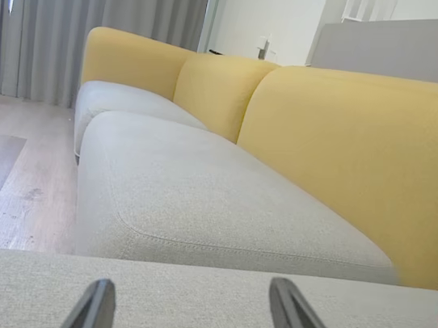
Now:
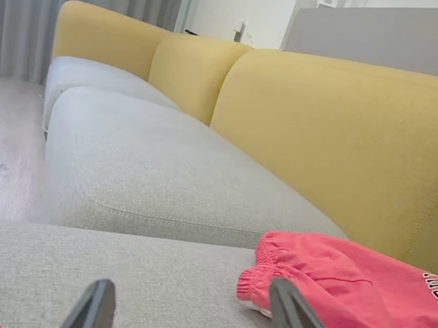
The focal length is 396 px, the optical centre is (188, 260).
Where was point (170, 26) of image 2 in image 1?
[193, 46]
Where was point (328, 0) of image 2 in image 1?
[353, 14]
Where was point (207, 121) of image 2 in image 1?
[234, 140]
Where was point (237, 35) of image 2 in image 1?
[261, 53]
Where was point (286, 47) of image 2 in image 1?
[312, 62]
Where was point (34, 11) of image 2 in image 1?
[62, 39]
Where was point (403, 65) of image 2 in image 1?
[435, 76]
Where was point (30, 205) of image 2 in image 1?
[64, 228]
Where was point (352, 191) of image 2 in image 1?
[389, 208]
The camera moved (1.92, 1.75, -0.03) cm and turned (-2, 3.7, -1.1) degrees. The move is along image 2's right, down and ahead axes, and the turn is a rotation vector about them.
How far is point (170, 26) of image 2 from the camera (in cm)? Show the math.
Same point in image 1: (193, 46)
Lens distortion: small
With the camera's turn undone = (193, 46) rotated by (2, -3.7, 1.1) degrees = (172, 27)
Disparity in x = 172 − 170 = 2 px, too small to triangulate
Estimated depth ≈ 329.6 cm
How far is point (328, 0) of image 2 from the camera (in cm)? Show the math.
Same point in image 1: (353, 14)
Lens distortion: too large to triangulate
Estimated depth ≈ 165.3 cm
